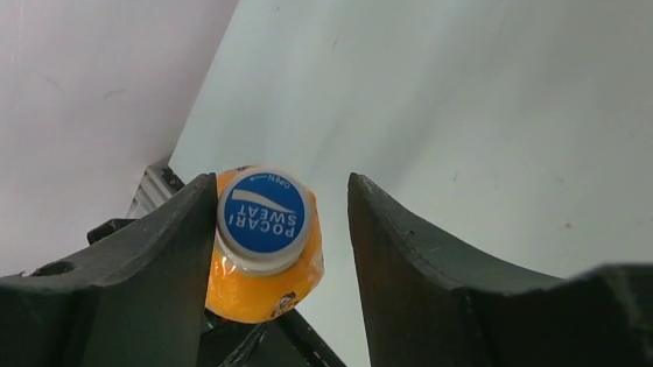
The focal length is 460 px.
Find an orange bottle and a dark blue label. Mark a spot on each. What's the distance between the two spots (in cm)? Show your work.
Orange bottle: pixel (268, 259), depth ~ 14.4 cm
Dark blue label: pixel (262, 210), depth ~ 14.7 cm
Gap across the image ~ 1.5 cm
Depth gap = 14.7 - 14.4 = 0.3 cm
Straight-line distance = sqrt(gap across the image**2 + depth gap**2) = sqrt(1.5**2 + 0.3**2) = 1.5 cm
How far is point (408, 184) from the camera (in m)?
0.48
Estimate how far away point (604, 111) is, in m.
0.37
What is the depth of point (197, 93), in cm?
86.5
